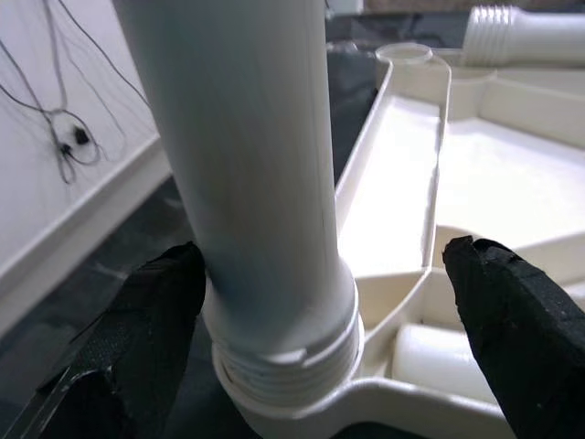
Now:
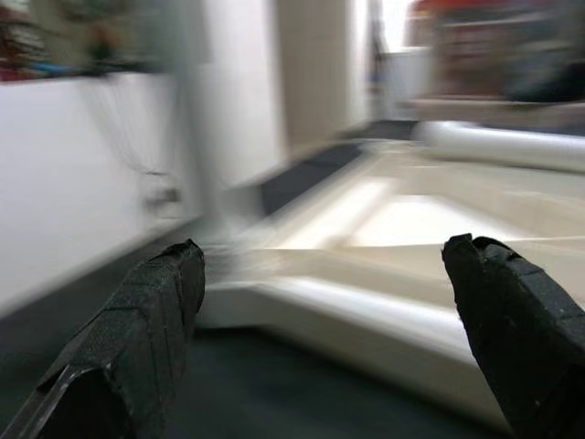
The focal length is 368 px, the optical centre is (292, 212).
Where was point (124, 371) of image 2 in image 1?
on the gripper
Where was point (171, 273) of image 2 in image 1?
on the gripper
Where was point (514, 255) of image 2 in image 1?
on the gripper
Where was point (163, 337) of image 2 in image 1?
on the gripper
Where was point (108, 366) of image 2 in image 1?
on the gripper
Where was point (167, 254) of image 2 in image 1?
on the gripper
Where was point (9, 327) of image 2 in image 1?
out of view
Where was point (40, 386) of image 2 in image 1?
on the gripper
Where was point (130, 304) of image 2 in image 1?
on the gripper
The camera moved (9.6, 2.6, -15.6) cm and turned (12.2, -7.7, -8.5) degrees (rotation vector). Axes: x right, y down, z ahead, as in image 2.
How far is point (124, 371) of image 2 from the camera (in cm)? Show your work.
Same point in image 1: it moves with the camera, so can't triangulate
Depth ≈ 6.2 cm
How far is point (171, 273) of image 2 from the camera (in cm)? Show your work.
Same point in image 1: it moves with the camera, so can't triangulate
Depth ≈ 8.2 cm
